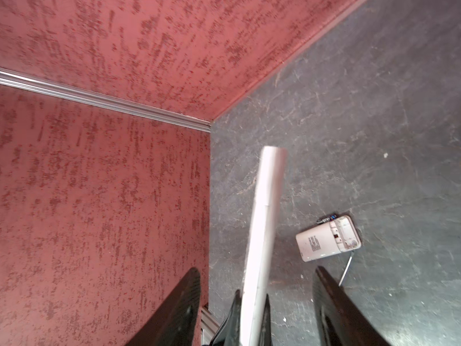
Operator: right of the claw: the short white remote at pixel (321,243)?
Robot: Yes
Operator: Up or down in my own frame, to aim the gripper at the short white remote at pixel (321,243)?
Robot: down
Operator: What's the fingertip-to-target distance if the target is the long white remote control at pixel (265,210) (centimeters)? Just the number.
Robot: 4.5
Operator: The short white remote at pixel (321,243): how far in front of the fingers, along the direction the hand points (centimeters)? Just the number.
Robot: 21.2
